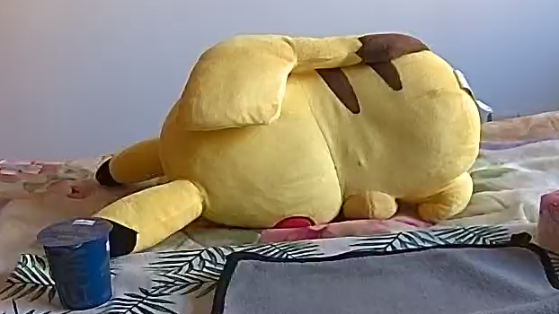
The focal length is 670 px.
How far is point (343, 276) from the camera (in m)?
0.56
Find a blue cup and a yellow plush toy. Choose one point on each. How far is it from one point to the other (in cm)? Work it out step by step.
Blue cup: pixel (75, 244), depth ≈ 52.6 cm
Yellow plush toy: pixel (280, 127), depth ≈ 71.6 cm
Offset across the image ≈ 20.2 cm
Depth offset = 71.6 - 52.6 = 19.0 cm
Total distance = sqrt(offset across the image^2 + depth offset^2) = sqrt(20.2^2 + 19.0^2) = 27.7 cm
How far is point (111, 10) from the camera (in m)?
1.62
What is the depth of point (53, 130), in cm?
172.2
